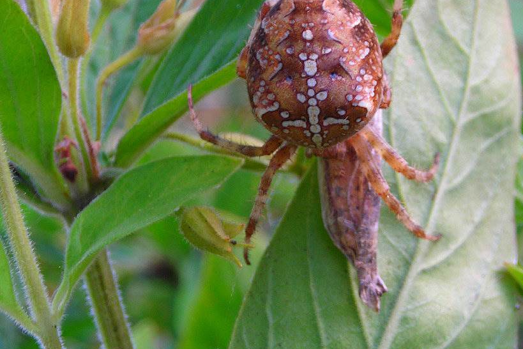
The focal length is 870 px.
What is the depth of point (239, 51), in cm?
6.2
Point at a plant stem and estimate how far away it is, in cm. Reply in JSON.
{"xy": [75, 123], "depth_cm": 6.2}
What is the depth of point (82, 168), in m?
0.062
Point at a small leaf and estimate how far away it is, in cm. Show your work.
Position in the image: (136, 206)
Endpoints: (53, 301), (230, 156)
Span in the image = sqrt((230 - 53)^2 + (301 - 156)^2) = 229 px
Physical span: about 1.5 cm
Distance from the camera = focal length * physical span / span in the image = 870 * 1.5 / 229 = 5.7 cm
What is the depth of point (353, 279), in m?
0.062
